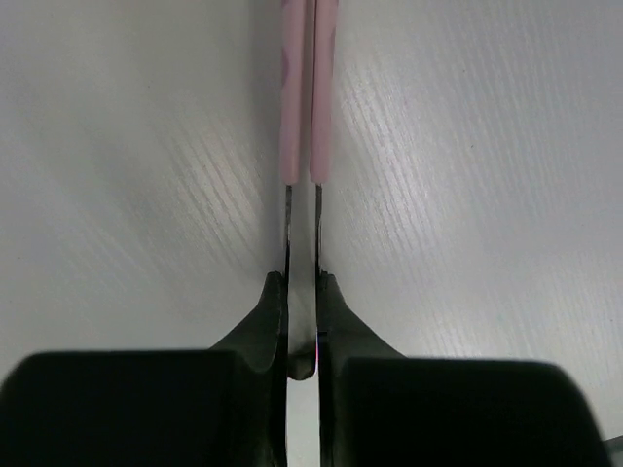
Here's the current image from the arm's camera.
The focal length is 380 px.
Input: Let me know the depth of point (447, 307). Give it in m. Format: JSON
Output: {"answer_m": 0.16}
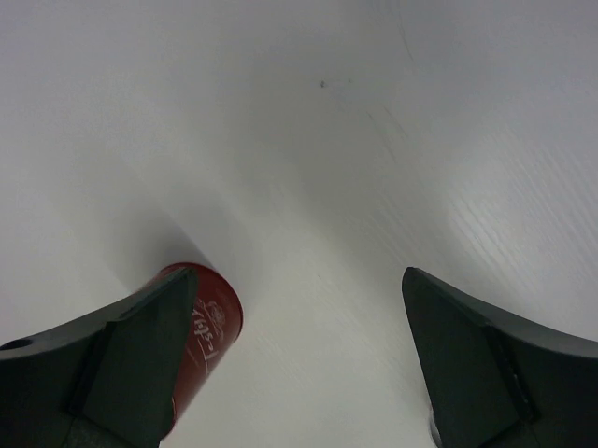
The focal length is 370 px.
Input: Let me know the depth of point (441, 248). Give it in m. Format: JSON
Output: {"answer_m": 0.24}
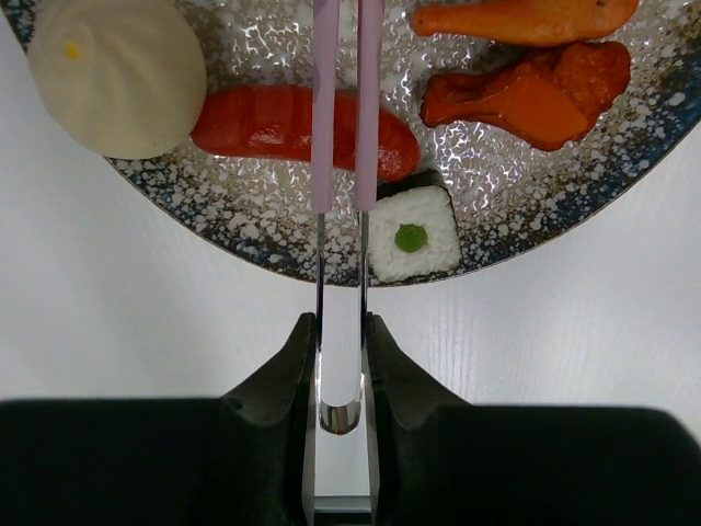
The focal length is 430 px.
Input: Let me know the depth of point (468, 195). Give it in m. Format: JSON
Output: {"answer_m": 0.20}
